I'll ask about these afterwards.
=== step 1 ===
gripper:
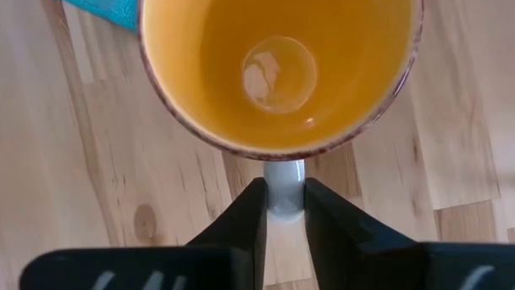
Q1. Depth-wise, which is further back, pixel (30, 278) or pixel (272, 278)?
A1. Pixel (272, 278) is the farther one.

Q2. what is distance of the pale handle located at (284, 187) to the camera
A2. Its depth is about 3.9 in.

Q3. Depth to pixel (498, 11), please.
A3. Estimated at 6.6 in.

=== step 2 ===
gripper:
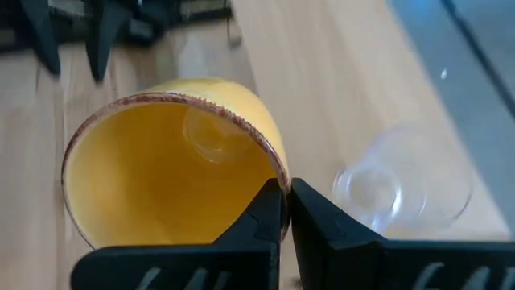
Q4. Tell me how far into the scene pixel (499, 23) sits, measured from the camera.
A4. About 52.2 in from the camera.

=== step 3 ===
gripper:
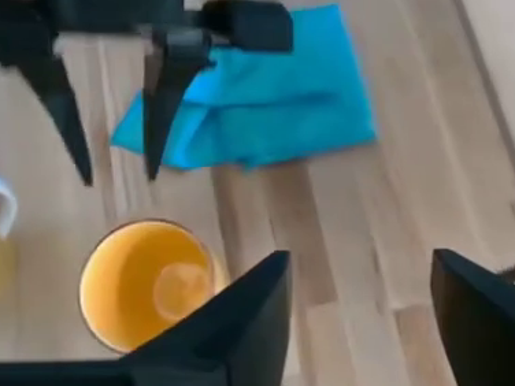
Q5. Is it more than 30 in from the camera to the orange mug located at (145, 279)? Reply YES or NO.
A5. NO

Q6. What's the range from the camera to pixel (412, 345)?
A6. I'd say 14.3 in.

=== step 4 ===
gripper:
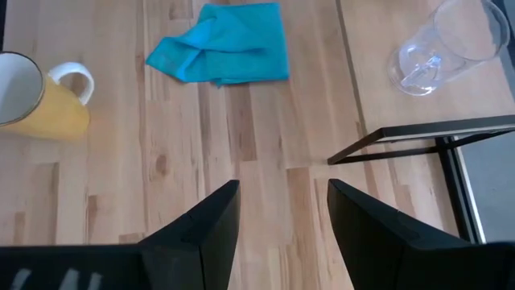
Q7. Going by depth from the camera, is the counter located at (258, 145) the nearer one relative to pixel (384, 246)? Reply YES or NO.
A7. NO

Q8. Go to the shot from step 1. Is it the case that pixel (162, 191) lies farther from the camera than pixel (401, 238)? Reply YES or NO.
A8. YES

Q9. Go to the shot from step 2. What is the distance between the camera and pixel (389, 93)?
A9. The camera is 11.2 in from pixel (389, 93).

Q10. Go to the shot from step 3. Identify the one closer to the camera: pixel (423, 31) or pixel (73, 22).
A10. Pixel (73, 22) is in front.

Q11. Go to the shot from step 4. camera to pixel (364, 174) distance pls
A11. Close to 17.3 in.

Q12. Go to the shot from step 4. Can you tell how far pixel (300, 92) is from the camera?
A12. Its depth is about 18.0 in.

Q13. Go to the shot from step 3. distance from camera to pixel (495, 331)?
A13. That's 2.7 in.

